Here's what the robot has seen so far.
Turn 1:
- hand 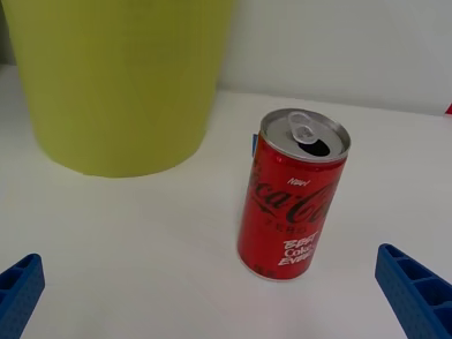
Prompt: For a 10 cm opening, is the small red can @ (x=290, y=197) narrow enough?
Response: yes

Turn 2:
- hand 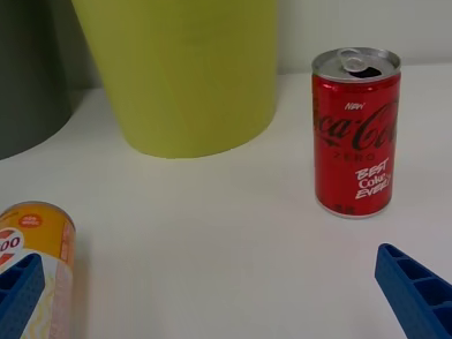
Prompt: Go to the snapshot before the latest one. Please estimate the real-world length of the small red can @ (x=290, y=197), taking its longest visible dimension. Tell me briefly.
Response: Approximately 11.2 cm.

